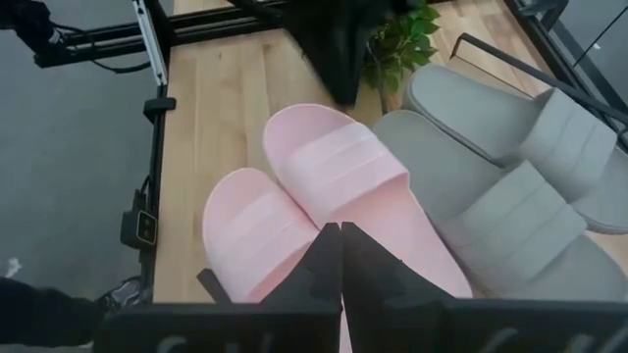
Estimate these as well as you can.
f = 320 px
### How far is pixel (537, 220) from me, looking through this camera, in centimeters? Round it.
25 cm

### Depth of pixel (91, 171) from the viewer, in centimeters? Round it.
153 cm

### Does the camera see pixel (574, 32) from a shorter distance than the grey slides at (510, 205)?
no

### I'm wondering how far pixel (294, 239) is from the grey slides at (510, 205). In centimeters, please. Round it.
19 cm

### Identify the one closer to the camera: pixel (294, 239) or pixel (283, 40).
pixel (294, 239)

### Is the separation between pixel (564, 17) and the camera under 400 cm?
yes

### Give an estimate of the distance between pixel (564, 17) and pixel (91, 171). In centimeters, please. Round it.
263 cm

